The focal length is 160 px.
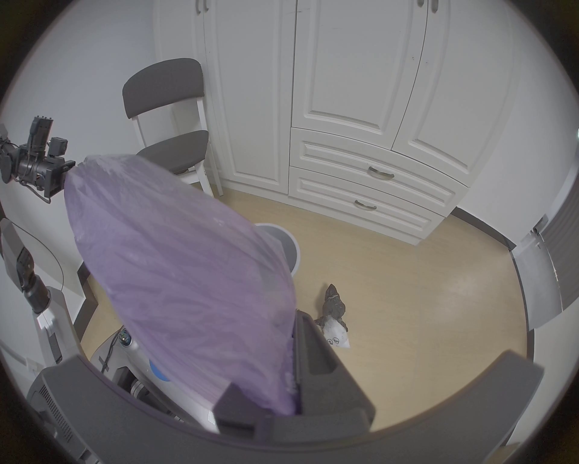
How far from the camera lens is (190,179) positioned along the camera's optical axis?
0.46 m

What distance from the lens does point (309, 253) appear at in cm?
72.6

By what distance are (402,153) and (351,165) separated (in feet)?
0.68

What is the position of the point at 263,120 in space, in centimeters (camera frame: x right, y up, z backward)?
(-11.3, 47.7, -57.3)

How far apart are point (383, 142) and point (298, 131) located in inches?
13.00

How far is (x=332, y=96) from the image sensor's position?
0.42m

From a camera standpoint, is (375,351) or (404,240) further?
(404,240)

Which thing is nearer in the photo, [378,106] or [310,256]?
[378,106]

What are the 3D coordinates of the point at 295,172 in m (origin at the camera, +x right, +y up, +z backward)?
(0.028, 0.289, -0.721)

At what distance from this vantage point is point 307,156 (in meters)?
0.64

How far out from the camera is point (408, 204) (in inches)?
23.57

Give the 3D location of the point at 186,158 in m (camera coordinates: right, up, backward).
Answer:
(-0.324, 0.233, -0.409)

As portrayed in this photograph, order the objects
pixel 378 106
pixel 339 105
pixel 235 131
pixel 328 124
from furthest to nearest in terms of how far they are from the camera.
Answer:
pixel 235 131, pixel 328 124, pixel 339 105, pixel 378 106

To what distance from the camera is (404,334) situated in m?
0.49

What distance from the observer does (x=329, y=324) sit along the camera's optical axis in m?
0.48

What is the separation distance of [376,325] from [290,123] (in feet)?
2.89

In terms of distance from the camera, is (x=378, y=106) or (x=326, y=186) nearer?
(x=378, y=106)

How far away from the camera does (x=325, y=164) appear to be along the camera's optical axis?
633 millimetres

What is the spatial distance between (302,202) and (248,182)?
34.0 centimetres

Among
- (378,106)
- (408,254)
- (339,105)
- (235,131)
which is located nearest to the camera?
(378,106)

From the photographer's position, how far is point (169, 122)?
684mm

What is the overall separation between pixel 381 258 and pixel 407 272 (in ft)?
0.53

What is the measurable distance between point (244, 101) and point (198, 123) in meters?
0.32
